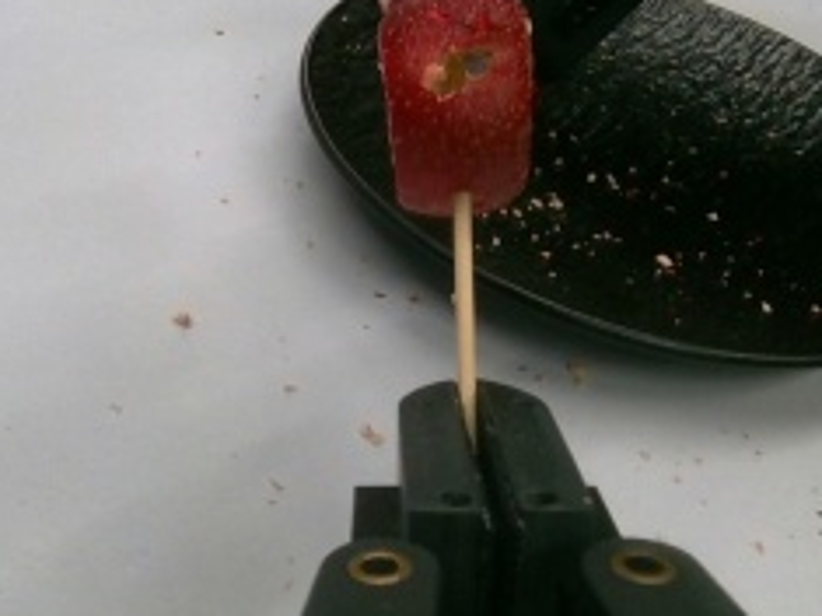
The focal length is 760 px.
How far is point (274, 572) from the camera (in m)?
0.15
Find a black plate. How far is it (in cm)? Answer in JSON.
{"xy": [739, 222], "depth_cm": 22.9}
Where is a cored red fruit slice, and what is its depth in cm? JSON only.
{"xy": [452, 29], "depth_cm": 8.8}
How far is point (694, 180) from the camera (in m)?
0.24
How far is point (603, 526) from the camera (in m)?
0.08
